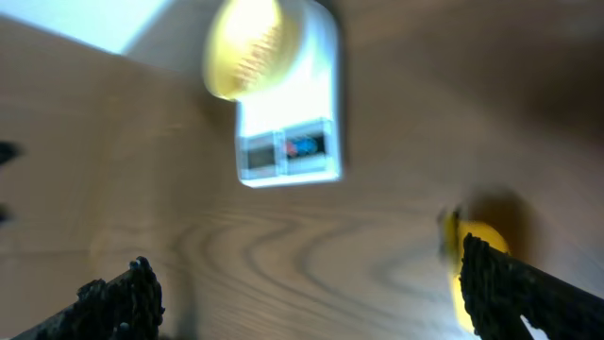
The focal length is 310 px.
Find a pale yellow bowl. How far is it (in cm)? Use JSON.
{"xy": [246, 19], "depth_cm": 35.1}
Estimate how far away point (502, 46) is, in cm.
22.9
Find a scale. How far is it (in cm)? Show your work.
Position in the image: (288, 147)
Opposite edges: (249, 94), (338, 92)
Size in the image = sqrt((338 - 249)^2 + (94 - 92)^2) = 89 px
True size: about 9.3 cm
Distance from the camera = focal length * true size / size in the image = 310 * 9.3 / 89 = 32.4 cm
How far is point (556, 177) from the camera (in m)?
0.198
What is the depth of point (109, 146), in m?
0.905
